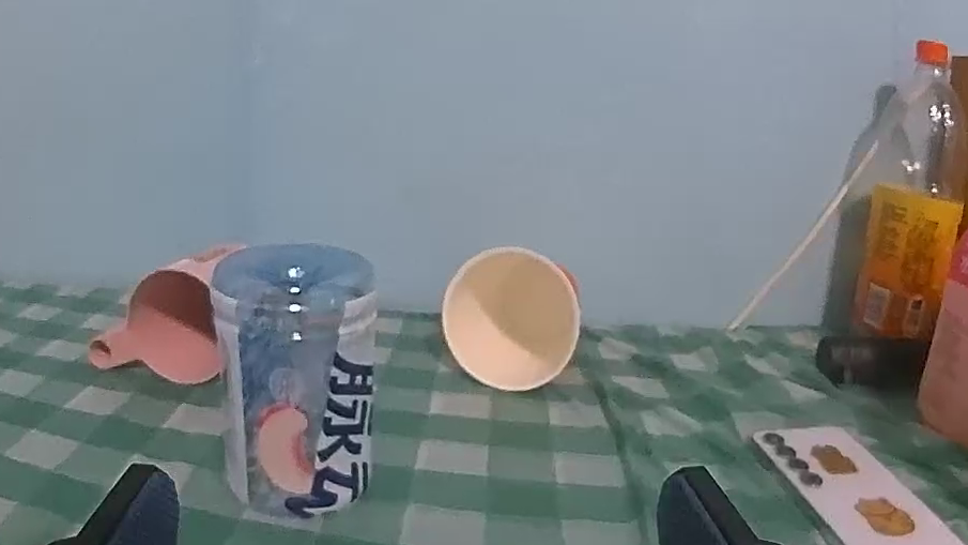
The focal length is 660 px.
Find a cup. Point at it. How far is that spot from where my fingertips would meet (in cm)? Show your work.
Where the fingertips would meet: pixel (426, 482), depth ≈ 12.9 cm
Cup: pixel (509, 306), depth ≈ 43.9 cm
Forward = object depth - fingertip depth = 43.9 - 12.9 = 31.0 cm
Right of the fingertips ≈ 5.8 cm
Down from the fingertips ≈ -3.2 cm
Straight-line distance = sqrt(forward^2 + right^2 + down^2) = sqrt(31.0^2 + 5.8^2 + (-3.2)^2) = 31.7 cm
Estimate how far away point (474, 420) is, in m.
0.366
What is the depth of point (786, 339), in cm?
48.9
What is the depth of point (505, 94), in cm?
48.3
